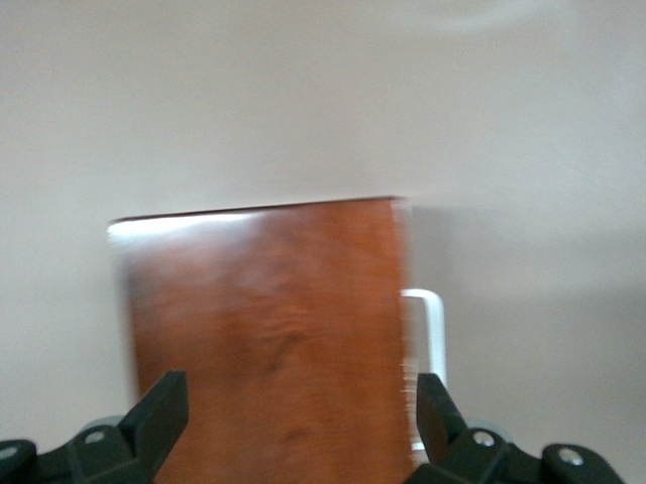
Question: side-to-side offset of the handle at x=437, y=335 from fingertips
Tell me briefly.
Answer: 165 mm to the right.

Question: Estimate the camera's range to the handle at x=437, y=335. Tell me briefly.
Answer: 544 mm.

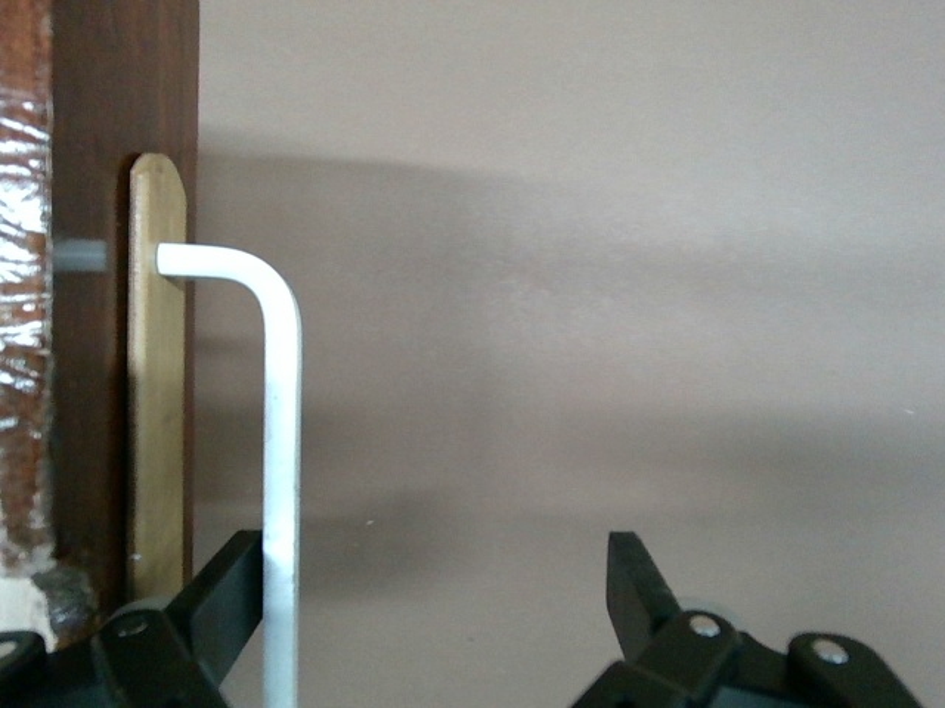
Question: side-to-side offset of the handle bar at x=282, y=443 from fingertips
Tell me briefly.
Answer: 35 mm to the left.

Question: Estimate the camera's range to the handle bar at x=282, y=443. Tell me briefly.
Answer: 132 mm.

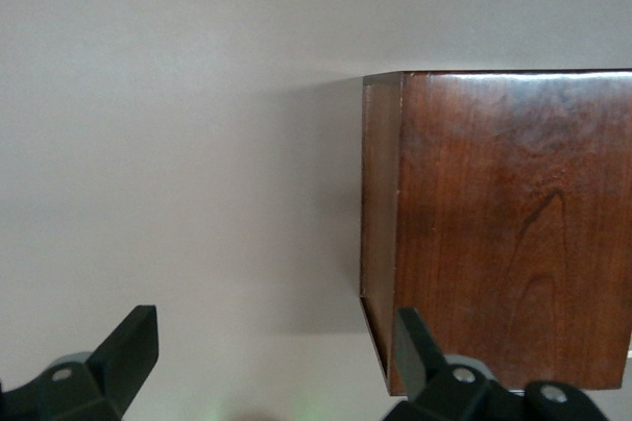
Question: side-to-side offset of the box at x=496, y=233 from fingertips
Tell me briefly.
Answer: 205 mm to the right.

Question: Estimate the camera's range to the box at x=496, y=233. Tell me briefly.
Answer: 402 mm.

